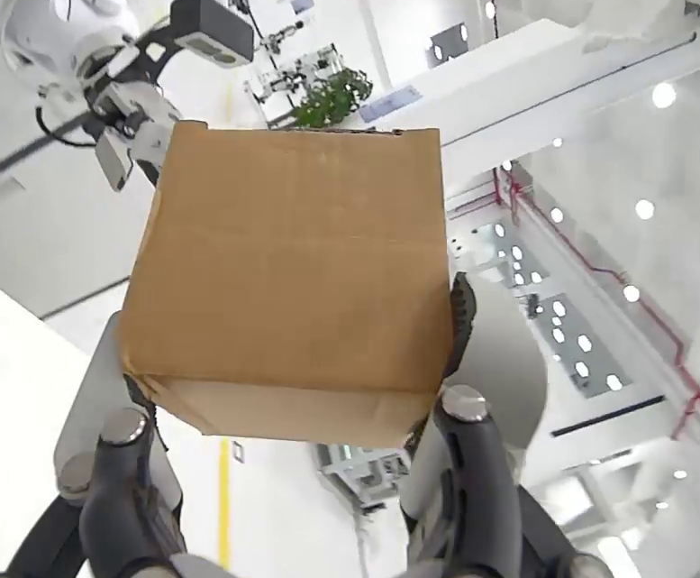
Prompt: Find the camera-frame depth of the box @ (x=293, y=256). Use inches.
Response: 4.4 in

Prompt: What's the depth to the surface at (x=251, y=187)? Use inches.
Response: 4.8 in

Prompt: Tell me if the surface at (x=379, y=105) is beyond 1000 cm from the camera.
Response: no

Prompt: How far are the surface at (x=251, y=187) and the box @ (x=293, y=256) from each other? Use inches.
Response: 1.0 in

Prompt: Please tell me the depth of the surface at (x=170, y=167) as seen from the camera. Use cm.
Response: 12.4 cm

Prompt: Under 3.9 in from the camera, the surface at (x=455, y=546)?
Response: yes

